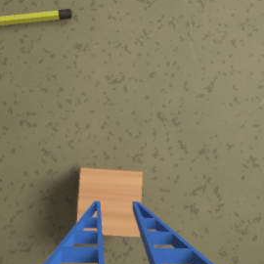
A string stretched from the block located at [112, 198] to the pencil located at [10, 20] would measure 0.190 metres.
The z-distance from the camera to the block located at [112, 198] is 0.215 metres.
The estimated distance from the spot at pixel [107, 185] to the spot at pixel [200, 146] is 0.113 metres.
